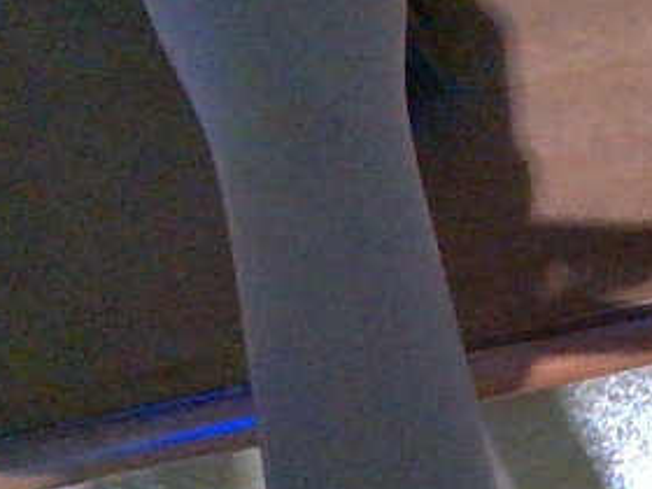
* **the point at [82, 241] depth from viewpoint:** 20.0 centimetres
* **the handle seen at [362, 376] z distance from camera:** 10.7 centimetres
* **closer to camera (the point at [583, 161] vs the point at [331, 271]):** the point at [331, 271]
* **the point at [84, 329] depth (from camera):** 19.7 centimetres
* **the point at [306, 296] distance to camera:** 11.2 centimetres
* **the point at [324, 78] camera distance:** 12.2 centimetres
